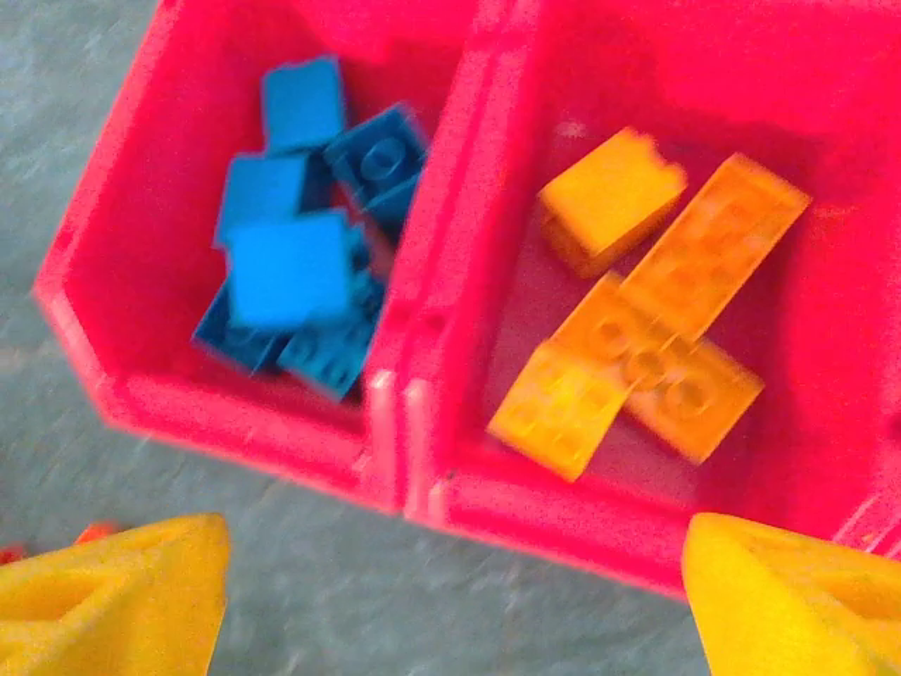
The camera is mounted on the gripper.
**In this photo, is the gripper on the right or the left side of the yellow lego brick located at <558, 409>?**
left

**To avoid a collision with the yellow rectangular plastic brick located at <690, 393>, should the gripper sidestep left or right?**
left

